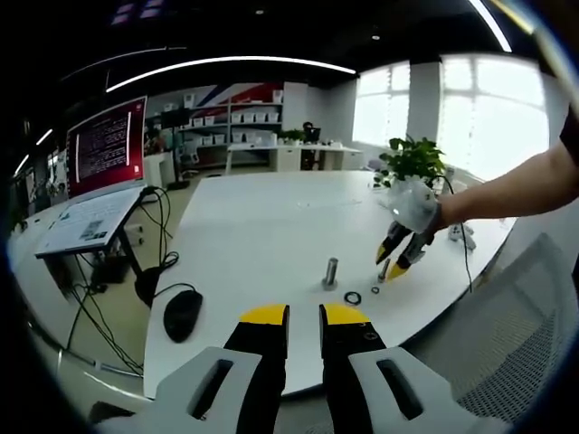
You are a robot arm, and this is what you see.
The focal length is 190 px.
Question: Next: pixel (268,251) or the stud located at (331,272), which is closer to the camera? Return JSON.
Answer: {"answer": "stud located at (331,272)"}

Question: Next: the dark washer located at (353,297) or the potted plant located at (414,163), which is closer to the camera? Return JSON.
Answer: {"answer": "dark washer"}

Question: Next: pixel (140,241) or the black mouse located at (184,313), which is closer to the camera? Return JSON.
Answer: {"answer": "black mouse located at (184,313)"}

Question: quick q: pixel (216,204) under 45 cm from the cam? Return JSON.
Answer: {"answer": false}

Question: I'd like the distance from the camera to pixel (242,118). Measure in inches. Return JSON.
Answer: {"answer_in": 194.7}

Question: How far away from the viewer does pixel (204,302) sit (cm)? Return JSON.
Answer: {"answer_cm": 31.2}

